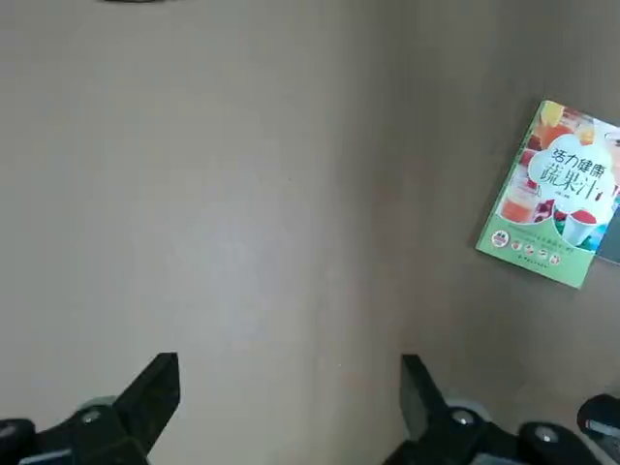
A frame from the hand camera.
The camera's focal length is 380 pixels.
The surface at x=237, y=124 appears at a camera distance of 55.0 cm.
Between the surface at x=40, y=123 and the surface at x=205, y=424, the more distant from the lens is the surface at x=205, y=424.
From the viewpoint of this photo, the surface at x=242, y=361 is 61.2 cm away.
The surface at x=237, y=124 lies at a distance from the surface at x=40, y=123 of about 28.9 cm.
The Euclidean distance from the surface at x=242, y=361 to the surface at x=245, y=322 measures 6.9 cm.
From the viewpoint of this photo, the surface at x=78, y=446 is 8.3 cm away.
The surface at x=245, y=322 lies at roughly 60.1 cm from the camera.
